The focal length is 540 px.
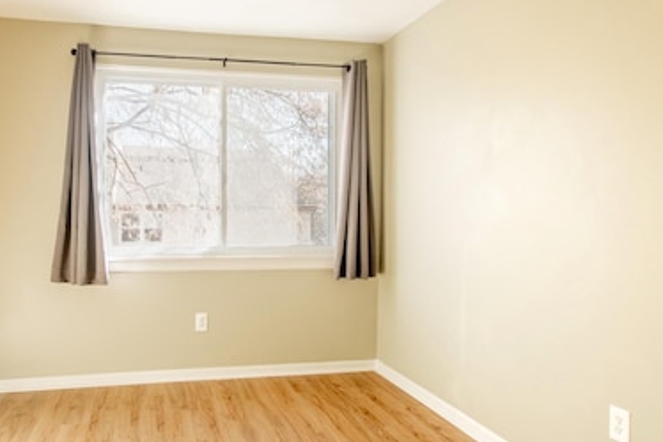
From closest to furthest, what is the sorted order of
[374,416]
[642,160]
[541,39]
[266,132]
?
[642,160] → [541,39] → [374,416] → [266,132]

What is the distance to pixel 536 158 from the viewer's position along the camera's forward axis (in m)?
2.48

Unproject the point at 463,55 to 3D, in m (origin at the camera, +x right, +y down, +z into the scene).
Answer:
(0.68, -0.87, 2.97)

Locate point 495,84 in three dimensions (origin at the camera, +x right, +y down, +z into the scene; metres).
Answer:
(0.77, -0.66, 2.73)

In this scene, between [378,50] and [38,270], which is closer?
[38,270]

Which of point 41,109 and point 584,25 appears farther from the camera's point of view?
point 41,109

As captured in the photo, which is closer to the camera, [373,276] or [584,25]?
[584,25]

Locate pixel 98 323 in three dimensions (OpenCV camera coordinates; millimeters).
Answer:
(-1505, 664, 3288)

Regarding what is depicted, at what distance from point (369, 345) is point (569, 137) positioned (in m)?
2.15

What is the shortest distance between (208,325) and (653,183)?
102 inches

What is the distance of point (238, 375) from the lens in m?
3.60

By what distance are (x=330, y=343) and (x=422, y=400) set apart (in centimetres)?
77

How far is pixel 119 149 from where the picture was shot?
3375 mm

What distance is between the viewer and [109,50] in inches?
129

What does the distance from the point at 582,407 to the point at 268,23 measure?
2.64 m

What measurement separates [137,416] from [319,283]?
4.91 feet

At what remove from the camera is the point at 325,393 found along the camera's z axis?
3.41 meters

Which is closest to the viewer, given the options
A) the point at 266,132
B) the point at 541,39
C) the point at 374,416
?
the point at 541,39

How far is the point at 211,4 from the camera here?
9.85ft

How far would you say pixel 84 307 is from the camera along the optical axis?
3257 mm

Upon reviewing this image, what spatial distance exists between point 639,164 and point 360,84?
207 cm

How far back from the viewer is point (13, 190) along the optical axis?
3099mm

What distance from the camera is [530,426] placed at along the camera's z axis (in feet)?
8.23
